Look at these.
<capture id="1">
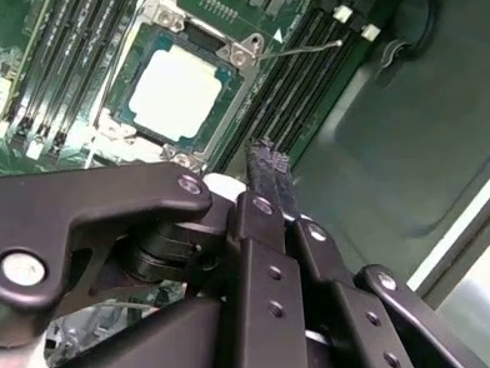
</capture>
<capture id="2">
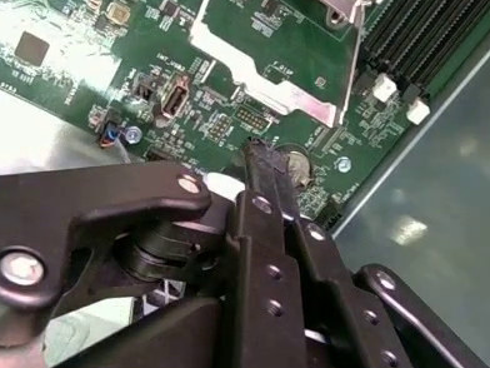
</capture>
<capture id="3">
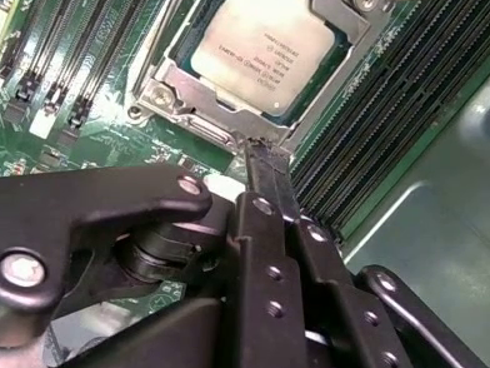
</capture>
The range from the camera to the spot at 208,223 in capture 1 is 11.6 cm.
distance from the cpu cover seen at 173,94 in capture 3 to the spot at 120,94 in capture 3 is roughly 2.1 cm
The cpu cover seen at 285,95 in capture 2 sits 16.6 cm from the camera.
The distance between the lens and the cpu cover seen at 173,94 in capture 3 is 18.8 cm.
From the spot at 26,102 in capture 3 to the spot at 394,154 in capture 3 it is 15.3 cm.
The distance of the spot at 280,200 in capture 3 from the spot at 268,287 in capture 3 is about 5.0 cm.
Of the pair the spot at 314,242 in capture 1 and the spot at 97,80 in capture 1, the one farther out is the spot at 97,80 in capture 1.
